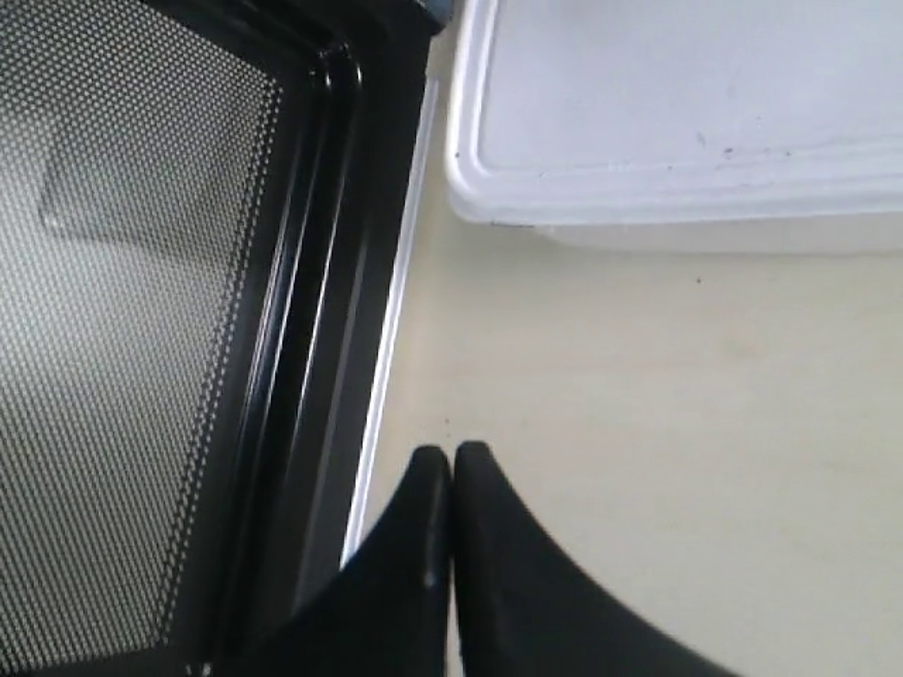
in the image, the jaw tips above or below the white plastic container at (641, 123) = below
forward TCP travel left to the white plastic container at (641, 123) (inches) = 4
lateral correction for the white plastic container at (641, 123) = right
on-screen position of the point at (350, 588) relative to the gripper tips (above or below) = below
